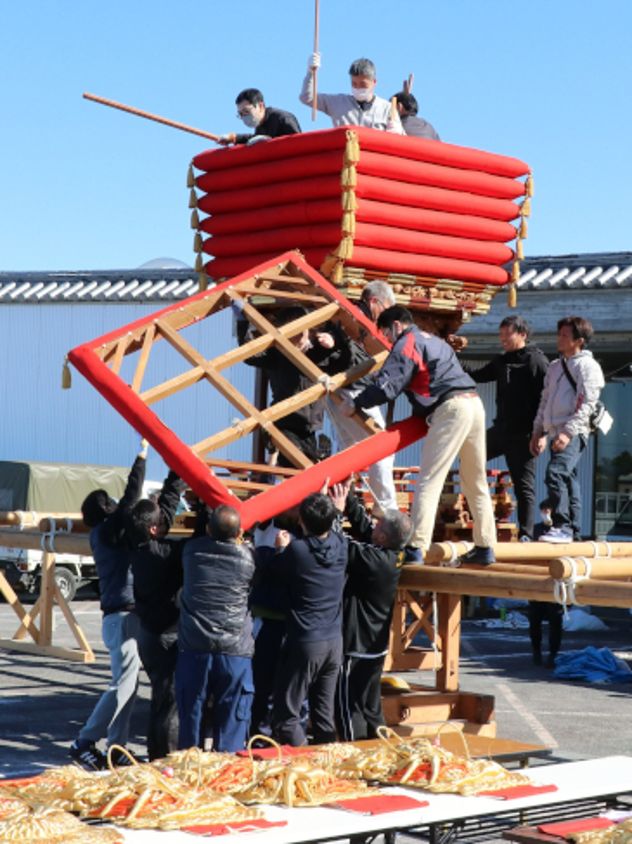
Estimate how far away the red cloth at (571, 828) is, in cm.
585.9
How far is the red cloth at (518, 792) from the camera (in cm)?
643.0
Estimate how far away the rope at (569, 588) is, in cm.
737.5
